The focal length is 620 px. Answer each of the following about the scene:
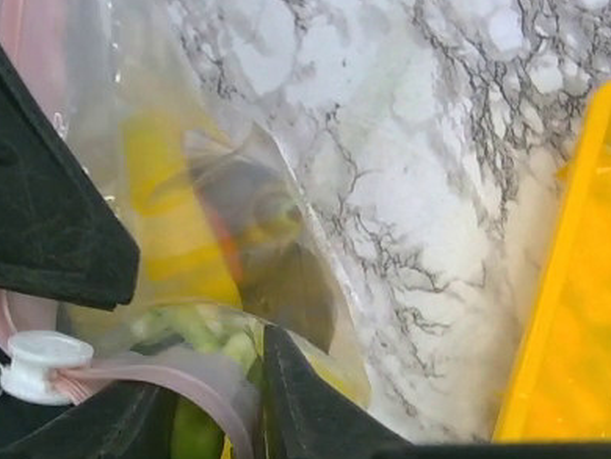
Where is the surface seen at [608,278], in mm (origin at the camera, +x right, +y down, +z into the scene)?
(195, 32, 415)

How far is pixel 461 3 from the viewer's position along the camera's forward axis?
0.461 meters

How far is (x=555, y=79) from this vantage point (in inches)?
17.64

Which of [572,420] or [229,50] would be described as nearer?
[572,420]

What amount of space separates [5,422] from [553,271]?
35.9cm

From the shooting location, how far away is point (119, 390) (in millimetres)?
97

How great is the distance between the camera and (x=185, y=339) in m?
0.139

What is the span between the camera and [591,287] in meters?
0.414

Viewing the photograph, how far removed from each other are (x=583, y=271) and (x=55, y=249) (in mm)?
376

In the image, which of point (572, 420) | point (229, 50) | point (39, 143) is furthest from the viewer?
point (229, 50)

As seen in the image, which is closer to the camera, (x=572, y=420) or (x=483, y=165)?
(x=572, y=420)

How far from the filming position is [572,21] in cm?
45.8

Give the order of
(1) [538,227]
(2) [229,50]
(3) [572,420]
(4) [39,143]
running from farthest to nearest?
(2) [229,50] > (1) [538,227] > (3) [572,420] > (4) [39,143]

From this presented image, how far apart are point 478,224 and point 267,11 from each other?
216 millimetres

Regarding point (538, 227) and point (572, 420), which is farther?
point (538, 227)

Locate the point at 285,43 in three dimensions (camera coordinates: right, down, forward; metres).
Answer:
(-0.015, -0.135, 0.455)

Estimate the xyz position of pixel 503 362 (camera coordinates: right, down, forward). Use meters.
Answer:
(0.127, 0.086, 0.405)

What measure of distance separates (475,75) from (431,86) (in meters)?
0.032

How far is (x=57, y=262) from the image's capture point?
119mm

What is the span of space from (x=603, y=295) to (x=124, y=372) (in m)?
0.378

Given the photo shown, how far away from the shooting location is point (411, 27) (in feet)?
1.499

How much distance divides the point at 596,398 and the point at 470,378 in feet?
0.253

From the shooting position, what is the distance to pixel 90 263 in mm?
123
